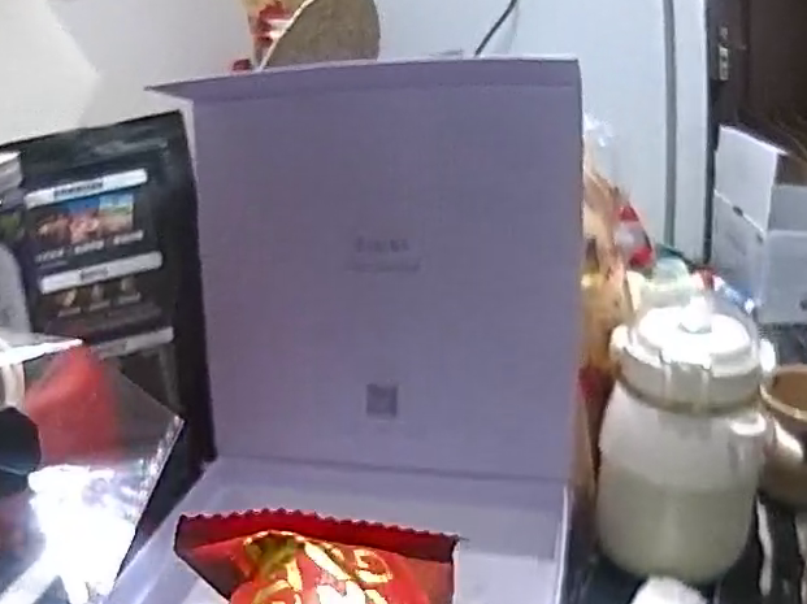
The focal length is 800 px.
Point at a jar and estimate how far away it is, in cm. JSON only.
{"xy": [684, 431], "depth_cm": 38.6}
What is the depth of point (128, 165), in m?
0.47
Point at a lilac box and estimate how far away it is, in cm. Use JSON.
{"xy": [389, 214], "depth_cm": 42.4}
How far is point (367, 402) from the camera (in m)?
0.46
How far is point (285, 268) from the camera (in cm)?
45.3
